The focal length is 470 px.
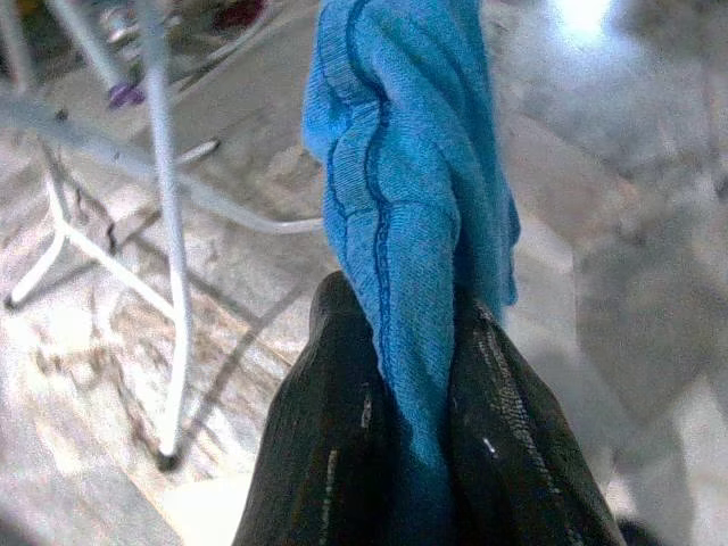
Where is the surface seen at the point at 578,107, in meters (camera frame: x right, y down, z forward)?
(0.498, -0.389, 1.086)

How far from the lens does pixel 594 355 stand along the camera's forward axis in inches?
30.59

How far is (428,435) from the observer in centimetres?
6.2

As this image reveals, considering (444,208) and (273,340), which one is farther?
(273,340)

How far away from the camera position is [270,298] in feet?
2.920

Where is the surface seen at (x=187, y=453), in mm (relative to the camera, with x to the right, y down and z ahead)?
(-298, 299, 758)

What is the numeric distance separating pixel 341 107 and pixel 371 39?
0.045ft

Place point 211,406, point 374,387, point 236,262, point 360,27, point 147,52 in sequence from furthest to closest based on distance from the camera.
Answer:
point 236,262
point 211,406
point 147,52
point 360,27
point 374,387

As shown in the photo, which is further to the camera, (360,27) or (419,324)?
(360,27)

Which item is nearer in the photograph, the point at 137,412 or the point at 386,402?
the point at 386,402

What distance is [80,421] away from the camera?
2.675ft

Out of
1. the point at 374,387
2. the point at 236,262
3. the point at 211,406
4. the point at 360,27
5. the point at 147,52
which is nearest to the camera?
the point at 374,387

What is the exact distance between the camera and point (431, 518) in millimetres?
61

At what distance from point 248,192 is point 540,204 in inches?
24.94

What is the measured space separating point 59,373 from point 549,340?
2.969 ft

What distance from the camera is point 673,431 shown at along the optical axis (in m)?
0.695

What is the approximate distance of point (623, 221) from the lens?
0.901 metres

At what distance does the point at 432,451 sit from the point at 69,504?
0.914 meters

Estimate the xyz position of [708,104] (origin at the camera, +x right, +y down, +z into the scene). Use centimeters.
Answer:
(77.3, -38.2, 104.5)

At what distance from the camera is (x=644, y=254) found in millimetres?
862

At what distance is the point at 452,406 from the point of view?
62mm

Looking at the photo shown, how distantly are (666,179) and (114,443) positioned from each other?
1.163m

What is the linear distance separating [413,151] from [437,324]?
0.105ft
